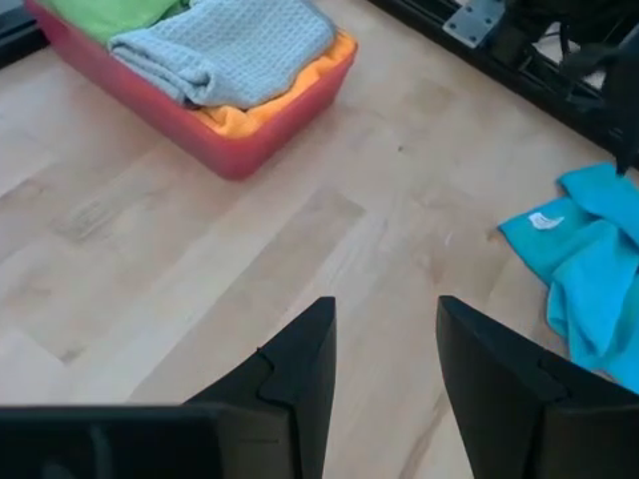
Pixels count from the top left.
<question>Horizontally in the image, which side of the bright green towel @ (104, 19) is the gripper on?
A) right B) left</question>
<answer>A) right</answer>
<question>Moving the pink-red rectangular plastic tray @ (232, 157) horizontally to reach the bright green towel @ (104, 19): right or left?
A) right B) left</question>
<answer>B) left</answer>
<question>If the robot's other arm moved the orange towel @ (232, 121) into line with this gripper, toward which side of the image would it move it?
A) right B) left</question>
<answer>A) right</answer>
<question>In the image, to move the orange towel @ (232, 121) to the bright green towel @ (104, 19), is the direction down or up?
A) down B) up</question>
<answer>B) up</answer>
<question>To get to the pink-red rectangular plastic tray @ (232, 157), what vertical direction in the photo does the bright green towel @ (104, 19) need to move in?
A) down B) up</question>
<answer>A) down</answer>
